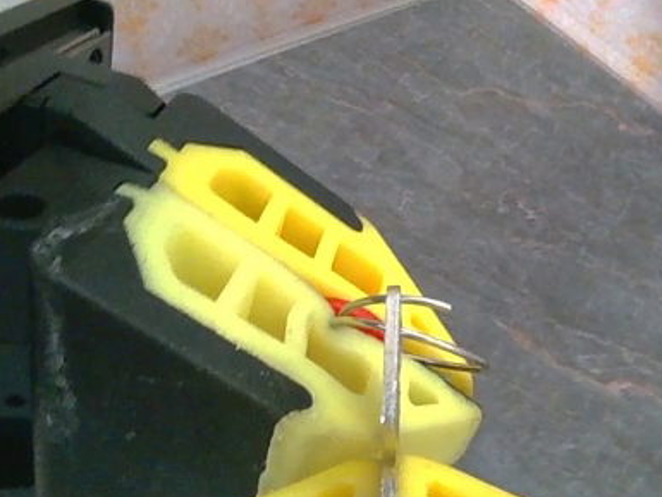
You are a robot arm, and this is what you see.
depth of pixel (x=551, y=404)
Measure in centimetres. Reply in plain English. Pixel (x=551, y=404) lies at roughly 46.2 centimetres from the camera.
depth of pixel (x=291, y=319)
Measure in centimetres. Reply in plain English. Pixel (x=291, y=319) lies at roughly 10.2 centimetres from the camera.
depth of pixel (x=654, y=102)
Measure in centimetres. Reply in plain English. Pixel (x=654, y=102) lies at roughly 66.7 centimetres from the camera.
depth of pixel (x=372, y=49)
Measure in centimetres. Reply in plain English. Pixel (x=372, y=49) lies at roughly 69.5 centimetres from the camera.
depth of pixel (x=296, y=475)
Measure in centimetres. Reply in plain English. Pixel (x=296, y=475) lies at roughly 8.9 centimetres from the camera.
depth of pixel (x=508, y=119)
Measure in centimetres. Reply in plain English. Pixel (x=508, y=119) lies at roughly 63.9 centimetres from the camera.
